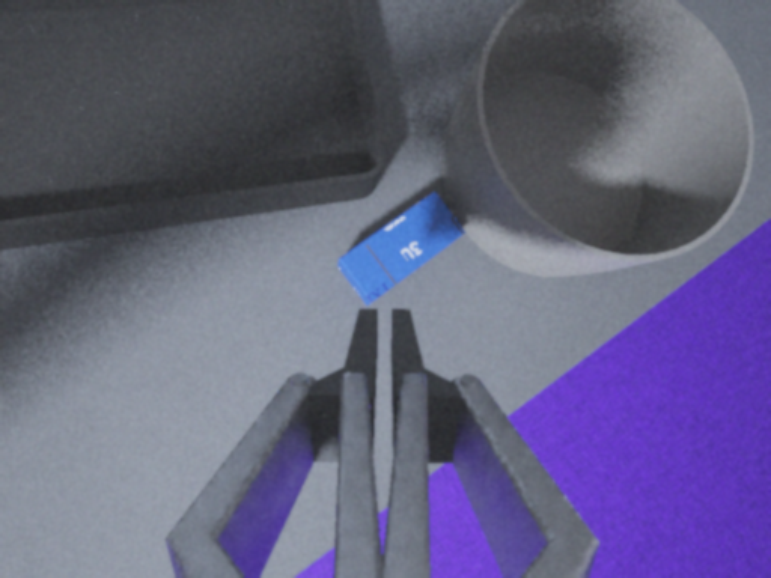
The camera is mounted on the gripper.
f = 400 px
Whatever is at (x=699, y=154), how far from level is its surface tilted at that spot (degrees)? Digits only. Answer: 88
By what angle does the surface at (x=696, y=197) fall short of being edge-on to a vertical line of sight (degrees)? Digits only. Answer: 2
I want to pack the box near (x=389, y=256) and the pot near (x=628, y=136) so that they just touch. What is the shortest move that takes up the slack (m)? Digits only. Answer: 0.010
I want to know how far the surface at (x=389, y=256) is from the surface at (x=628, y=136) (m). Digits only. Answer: 0.221
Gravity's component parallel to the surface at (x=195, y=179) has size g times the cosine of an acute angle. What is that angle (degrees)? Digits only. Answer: 90
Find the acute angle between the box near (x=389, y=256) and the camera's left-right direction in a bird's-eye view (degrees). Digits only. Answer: 37
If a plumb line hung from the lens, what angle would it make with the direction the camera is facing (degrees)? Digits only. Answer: 11
